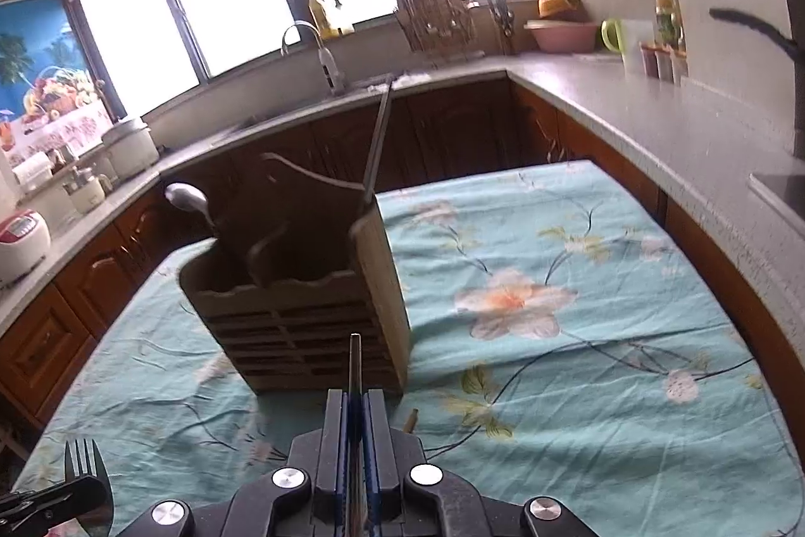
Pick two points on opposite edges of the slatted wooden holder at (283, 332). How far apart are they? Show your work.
Physical span ≈ 16.9 cm
Opposite edges: (293, 164), (294, 389)
Span in the image = √((294 - 293)² + (389 - 164)²) = 225 px
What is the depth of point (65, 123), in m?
1.49
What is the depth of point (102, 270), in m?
1.10
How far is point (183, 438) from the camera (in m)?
0.30
